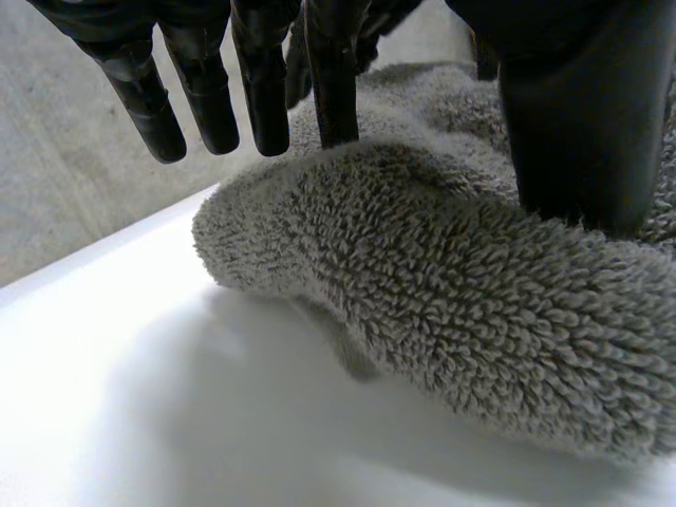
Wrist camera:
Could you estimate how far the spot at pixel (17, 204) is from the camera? about 50.8 centimeters
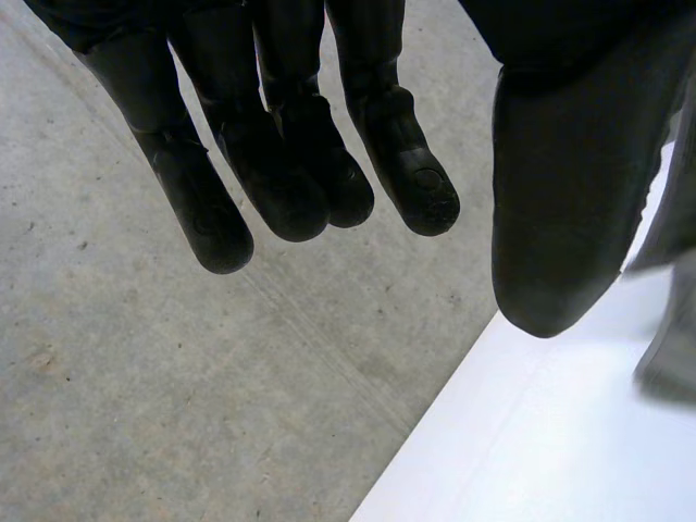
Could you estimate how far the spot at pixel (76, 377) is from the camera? about 48.7 centimeters
